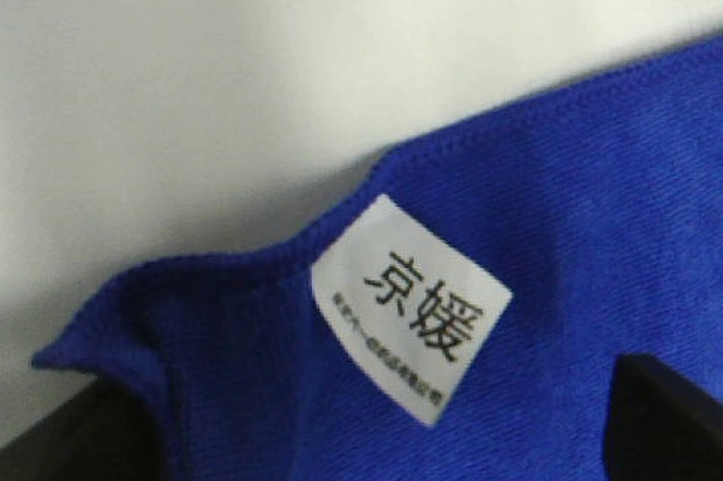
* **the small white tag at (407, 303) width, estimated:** 33 millimeters
